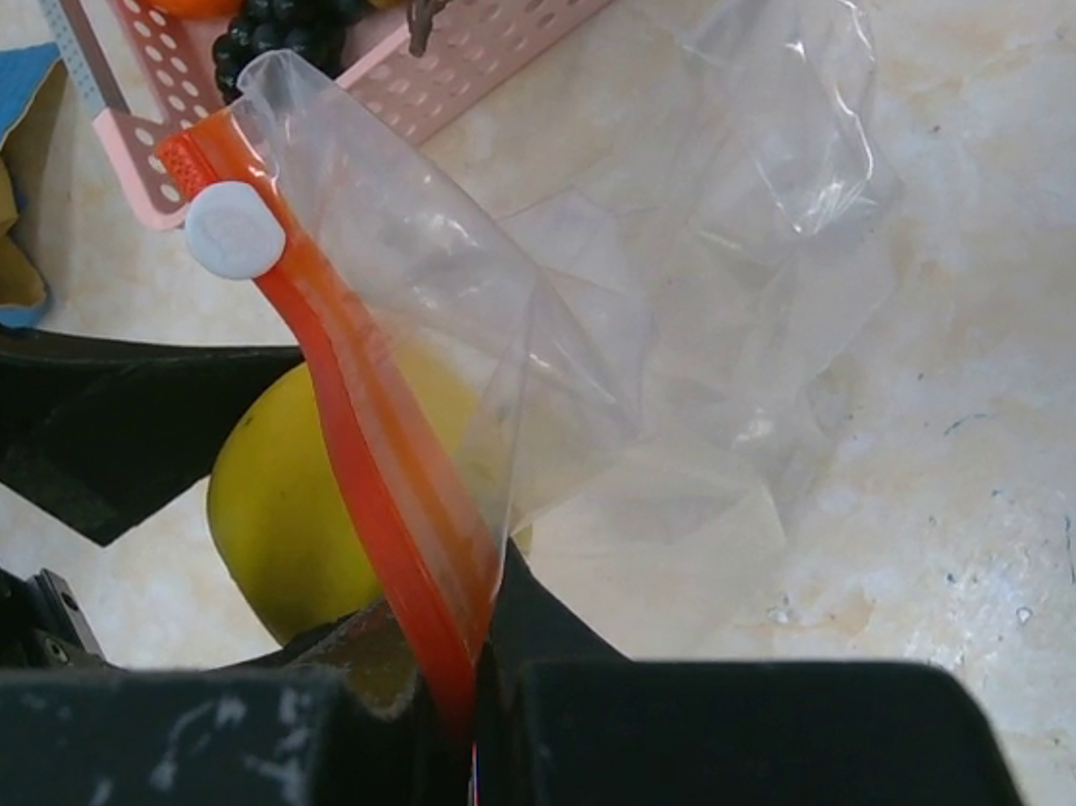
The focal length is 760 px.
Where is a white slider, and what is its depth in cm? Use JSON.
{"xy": [236, 240], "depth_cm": 11.5}
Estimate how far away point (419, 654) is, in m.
0.079
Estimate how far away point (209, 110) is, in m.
0.375
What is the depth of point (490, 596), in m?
0.098
